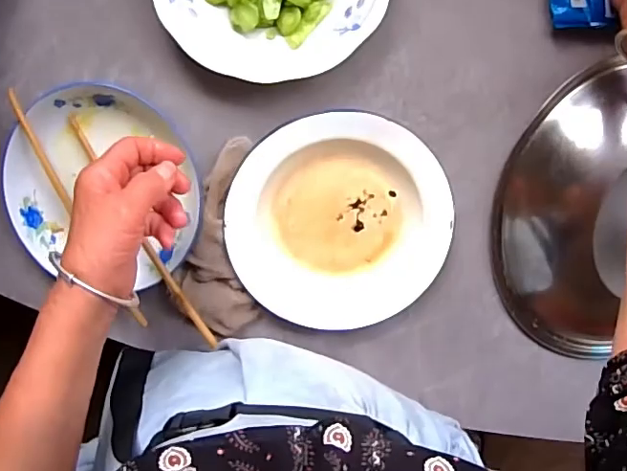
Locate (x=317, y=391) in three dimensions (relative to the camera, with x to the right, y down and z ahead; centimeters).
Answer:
(0.1, 11.5, 42.6)

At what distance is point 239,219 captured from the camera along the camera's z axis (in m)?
0.500

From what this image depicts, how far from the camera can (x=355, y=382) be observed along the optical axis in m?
0.452

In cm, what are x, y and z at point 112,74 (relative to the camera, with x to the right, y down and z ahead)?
(-17.9, -13.4, 48.4)

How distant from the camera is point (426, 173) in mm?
496

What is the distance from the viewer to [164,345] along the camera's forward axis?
1.889 feet

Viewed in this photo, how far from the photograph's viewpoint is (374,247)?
0.538 metres

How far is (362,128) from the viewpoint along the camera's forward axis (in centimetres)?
49.1

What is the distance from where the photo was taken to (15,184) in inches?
19.14

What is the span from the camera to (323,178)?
1.685ft

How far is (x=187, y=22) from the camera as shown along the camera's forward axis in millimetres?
441

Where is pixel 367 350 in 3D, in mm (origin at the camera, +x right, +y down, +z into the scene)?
(51, 114, 576)

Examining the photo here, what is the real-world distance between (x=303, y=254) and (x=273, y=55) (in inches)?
7.03
